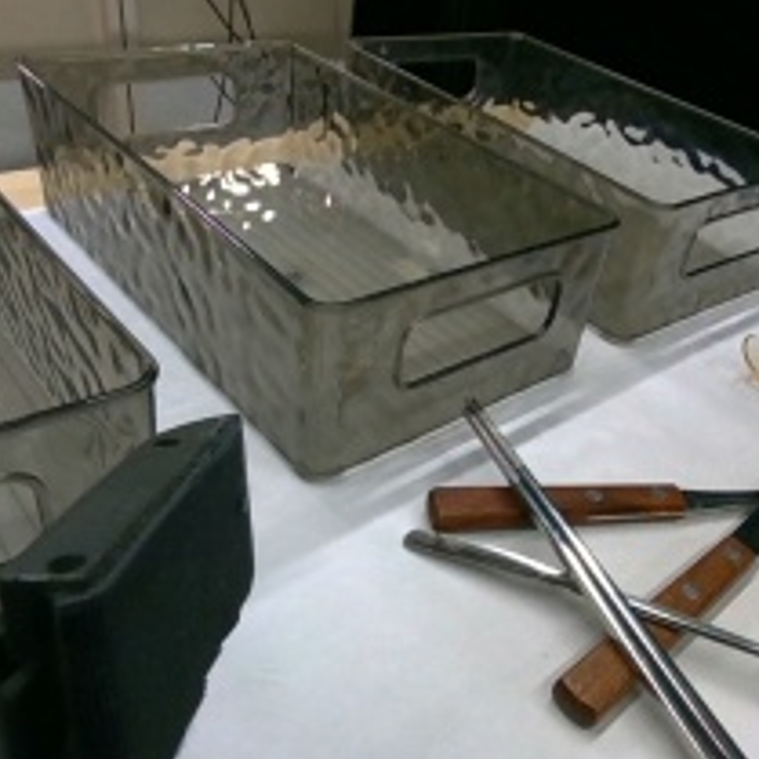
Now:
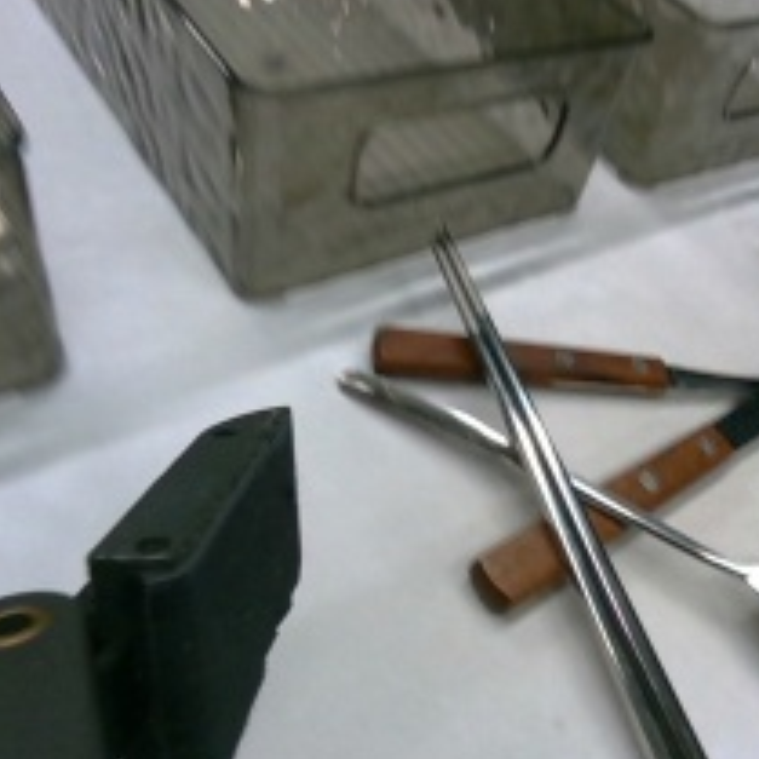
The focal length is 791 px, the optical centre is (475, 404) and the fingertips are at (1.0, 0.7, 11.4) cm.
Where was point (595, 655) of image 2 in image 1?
[679, 751]
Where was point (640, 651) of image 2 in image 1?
[717, 737]
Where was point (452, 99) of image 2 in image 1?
[471, 292]
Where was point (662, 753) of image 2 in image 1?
out of view
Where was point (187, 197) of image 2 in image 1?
[247, 399]
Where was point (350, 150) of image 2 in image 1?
[396, 344]
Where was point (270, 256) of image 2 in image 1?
[330, 440]
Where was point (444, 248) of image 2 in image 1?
[476, 415]
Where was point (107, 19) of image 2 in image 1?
[167, 261]
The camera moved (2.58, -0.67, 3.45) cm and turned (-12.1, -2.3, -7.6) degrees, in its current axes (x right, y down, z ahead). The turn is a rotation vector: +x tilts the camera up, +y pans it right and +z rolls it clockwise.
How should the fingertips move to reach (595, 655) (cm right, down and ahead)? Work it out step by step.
Same point in image 1: (679, 751)
Lens distortion: small
Corrected for the turn = (679, 751) rotated by (12.1, 2.3, 7.6) degrees = (663, 593)
Shift in x = 663 - 595 = 68 px
Pixels from centre = 663 - 475 = 188 px
Depth = (focal length * move right - pixels from centre * move ahead) / shift = (791 * 2.58 - 188 * 3.45) / 68 = (2040.78 - 648.6) / 68 = 1392.18 / 68 = 20.5 cm
Right of the camera = (x - centre x) * depth / focal length = (595 - 475) * 20.5 / 791 = 3.1 cm
Down from the camera = (y - centre y) * depth / focal length = (655 - 404) * 20.5 / 791 = 6.5 cm
Offset = (right, down, depth) - fingertips = (3.1, 6.5, 20.5) - (1.0, 0.7, 11.4) = (2.1, 5.8, 9.1) cm
Between the fingers? no
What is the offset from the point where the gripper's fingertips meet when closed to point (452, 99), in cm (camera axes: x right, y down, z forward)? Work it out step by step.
Same point in image 1: (471, 292)
Lens distortion: small
Corrected for the turn = (471, 292) rotated by (12.1, 2.3, 7.6) degrees = (531, 117)
Shift in x = 531 - 452 = 79 px
Pixels from centre = 531 - 475 = 56 px
Depth = (focal length * move right - pixels from centre * move ahead) / shift = (791 * 2.58 - 56 * 3.45) / 79 = (2040.78 - 193.2) / 79 = 1847.58 / 79 = 23.4 cm
Right of the camera = (x - centre x) * depth / focal length = (452 - 475) * 23.4 / 791 = -0.7 cm
Down from the camera = (y - centre y) * depth / focal length = (99 - 404) * 23.4 / 791 = -9.0 cm
Offset = (right, down, depth) - fingertips = (-0.7, -9.0, 23.4) - (1.0, 0.7, 11.4) = (-1.7, -9.7, 12.0) cm
Between the fingers? no
